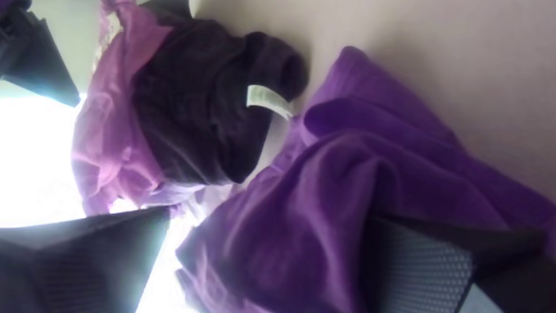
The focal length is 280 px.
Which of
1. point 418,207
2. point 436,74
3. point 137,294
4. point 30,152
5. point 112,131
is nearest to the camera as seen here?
point 137,294

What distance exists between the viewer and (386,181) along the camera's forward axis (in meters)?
0.097

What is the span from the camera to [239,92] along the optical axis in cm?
23.0

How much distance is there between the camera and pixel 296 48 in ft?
0.739

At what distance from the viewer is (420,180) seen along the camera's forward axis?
0.102m

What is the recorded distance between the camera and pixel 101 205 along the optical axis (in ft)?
0.878

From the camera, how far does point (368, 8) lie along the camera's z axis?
0.157 meters

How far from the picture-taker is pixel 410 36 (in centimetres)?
13.8

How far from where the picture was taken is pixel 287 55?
21.2 cm

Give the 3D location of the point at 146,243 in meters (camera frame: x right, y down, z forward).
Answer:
(-0.045, 0.031, 0.088)

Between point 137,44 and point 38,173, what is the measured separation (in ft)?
2.091

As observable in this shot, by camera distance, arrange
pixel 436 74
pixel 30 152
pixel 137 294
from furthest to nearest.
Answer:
1. pixel 30 152
2. pixel 436 74
3. pixel 137 294

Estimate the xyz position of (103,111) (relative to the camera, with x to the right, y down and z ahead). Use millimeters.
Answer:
(-172, -44, 239)

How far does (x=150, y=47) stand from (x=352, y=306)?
299 millimetres

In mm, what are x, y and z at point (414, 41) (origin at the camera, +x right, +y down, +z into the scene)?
(78, -63, 136)

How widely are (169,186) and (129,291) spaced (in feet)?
0.717

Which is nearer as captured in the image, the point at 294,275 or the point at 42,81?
the point at 294,275

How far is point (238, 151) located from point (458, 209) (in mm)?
184

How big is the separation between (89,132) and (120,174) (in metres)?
0.064

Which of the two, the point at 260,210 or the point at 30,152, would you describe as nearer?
the point at 260,210

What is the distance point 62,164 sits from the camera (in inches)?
25.31

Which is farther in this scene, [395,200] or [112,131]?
[112,131]

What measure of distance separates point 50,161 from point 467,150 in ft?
2.980
